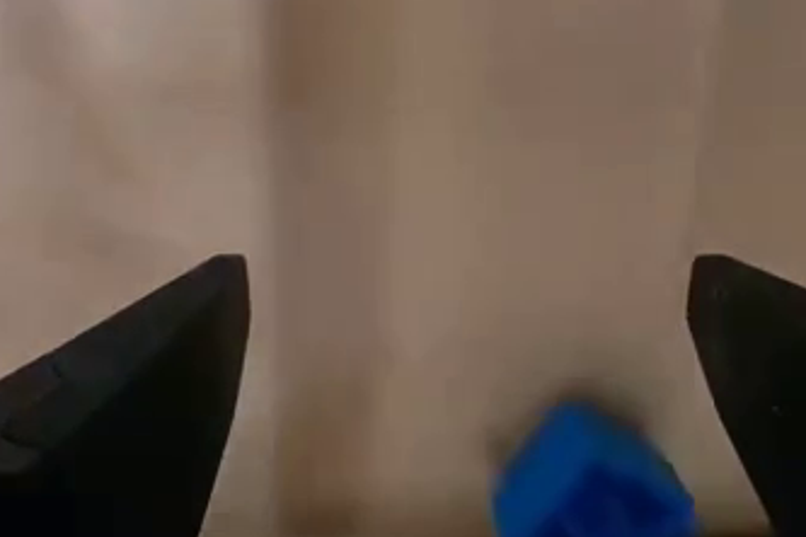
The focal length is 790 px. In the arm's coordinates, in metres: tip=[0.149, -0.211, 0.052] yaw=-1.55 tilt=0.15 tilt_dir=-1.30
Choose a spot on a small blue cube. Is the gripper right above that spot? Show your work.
Small blue cube: at (589, 497)
Spot straight below the gripper: (399, 165)
Offset right in the image ≈ 0.040 m
Offset up in the image ≈ -0.071 m
Image right, in the arm's axes = (cos(yaw), sin(yaw)) = (cos(-1.55), sin(-1.55)) = (0.021, -1.000)
Image up, in the arm's axes = (-sin(yaw), cos(yaw)) = (1.000, 0.021)
Move = offset right · image right + offset up · image up = 0.040 · (0.021, -1.000) + (-0.071) · (1.000, 0.021) = (-0.070, -0.041) m
Target = tip + move = (0.149, -0.211) + (-0.070, -0.041) = (0.079, -0.252) m
Distance to move = √((-0.070)² + (-0.041)²) = 0.081 m
Lined up (within 0.02 m)? 0.081 ≥ 0.02, so no
